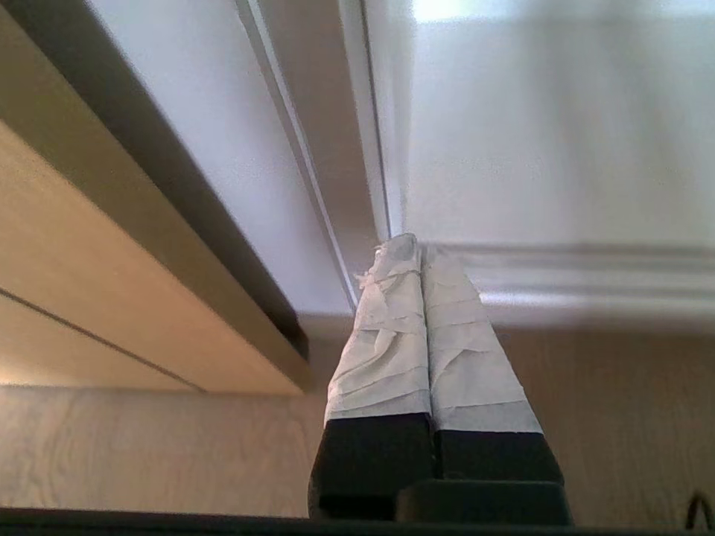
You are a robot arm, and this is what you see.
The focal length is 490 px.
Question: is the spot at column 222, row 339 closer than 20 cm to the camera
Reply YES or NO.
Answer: NO

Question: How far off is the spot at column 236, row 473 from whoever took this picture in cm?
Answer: ~71.0 cm

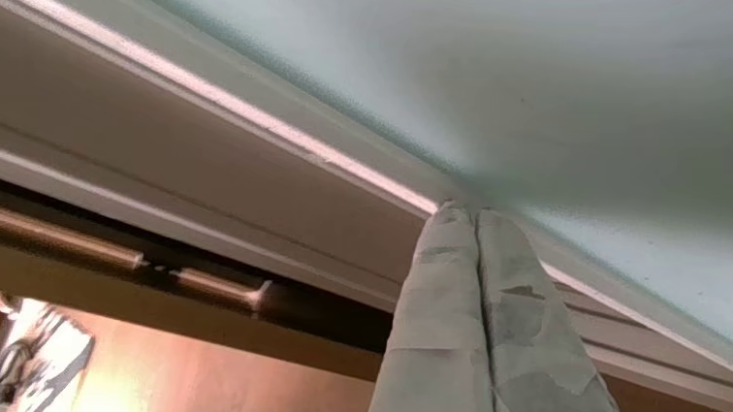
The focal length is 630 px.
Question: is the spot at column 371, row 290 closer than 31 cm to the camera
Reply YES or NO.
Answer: NO

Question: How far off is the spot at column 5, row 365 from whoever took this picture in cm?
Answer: ~313.8 cm

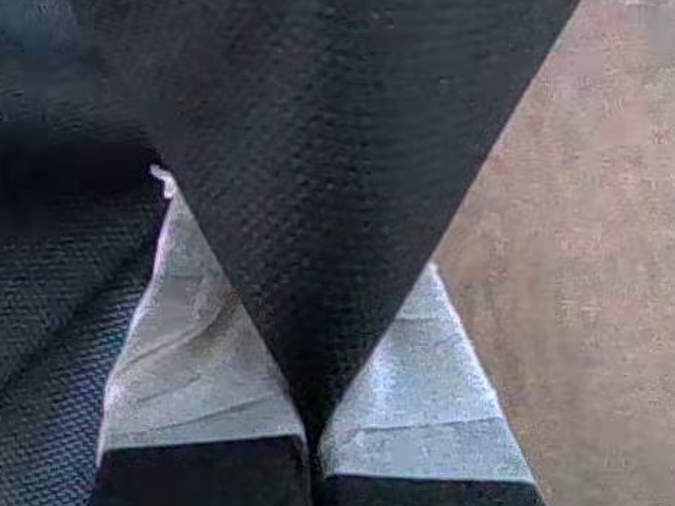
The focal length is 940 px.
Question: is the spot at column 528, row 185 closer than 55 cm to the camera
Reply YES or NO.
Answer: NO

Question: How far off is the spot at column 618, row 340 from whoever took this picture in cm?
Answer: ~90.3 cm

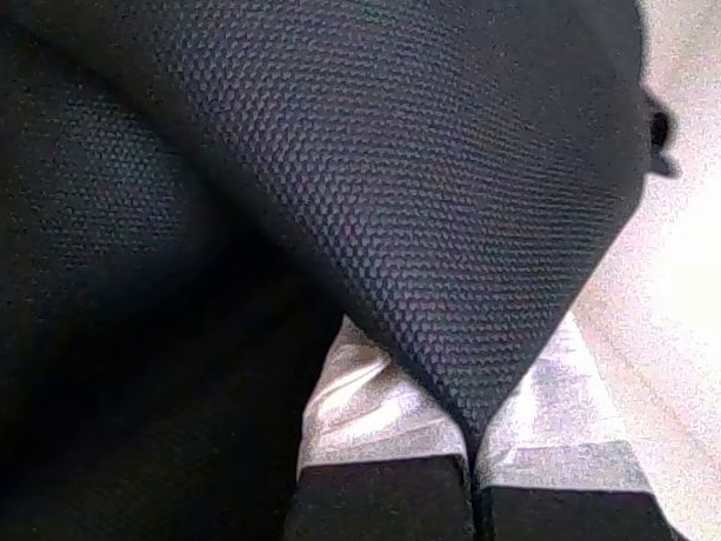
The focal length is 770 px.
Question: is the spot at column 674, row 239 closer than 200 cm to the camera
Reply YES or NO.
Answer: YES

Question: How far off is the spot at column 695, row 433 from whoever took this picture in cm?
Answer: ~72.1 cm

